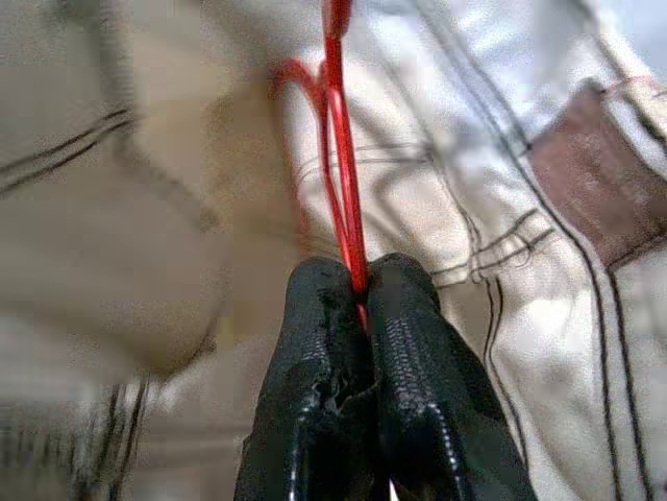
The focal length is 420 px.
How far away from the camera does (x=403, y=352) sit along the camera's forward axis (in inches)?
2.45

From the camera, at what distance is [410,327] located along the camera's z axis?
0.065 m

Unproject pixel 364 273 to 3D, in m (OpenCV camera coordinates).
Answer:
(0.006, 0.005, 0.087)

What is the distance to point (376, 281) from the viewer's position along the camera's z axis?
0.083 metres

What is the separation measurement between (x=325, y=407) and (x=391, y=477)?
0.014 m

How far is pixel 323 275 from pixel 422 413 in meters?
0.036

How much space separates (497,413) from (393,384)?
0.016 metres

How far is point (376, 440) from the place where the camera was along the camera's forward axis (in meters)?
0.061

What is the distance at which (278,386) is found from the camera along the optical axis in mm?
62

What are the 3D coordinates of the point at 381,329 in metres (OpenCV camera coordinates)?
(0.008, 0.013, 0.068)

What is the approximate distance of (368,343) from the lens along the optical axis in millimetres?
70

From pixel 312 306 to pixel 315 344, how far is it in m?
0.010

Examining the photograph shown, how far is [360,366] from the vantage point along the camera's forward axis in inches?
2.54

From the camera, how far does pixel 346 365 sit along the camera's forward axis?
63mm
